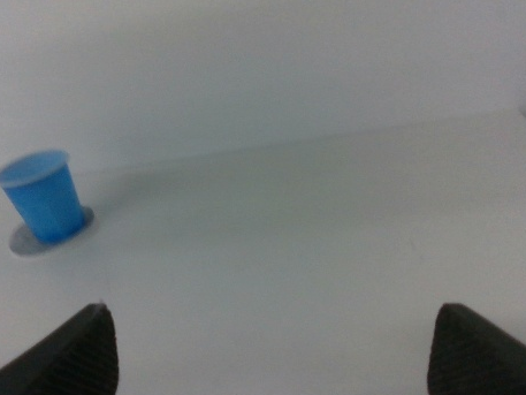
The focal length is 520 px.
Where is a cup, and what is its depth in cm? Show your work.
Position in the image: (60, 220)
Edge pixels: (24, 156), (76, 232)
Apparent size = √((76 − 24)² + (232 − 156)²) = 92 px
Real size ≈ 9.5 cm
Distance = focal length × real size / apparent size = 520 × 9.5 / 92 = 53.7 cm
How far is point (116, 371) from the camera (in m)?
0.119
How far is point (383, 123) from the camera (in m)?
0.620
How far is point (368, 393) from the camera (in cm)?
30.7
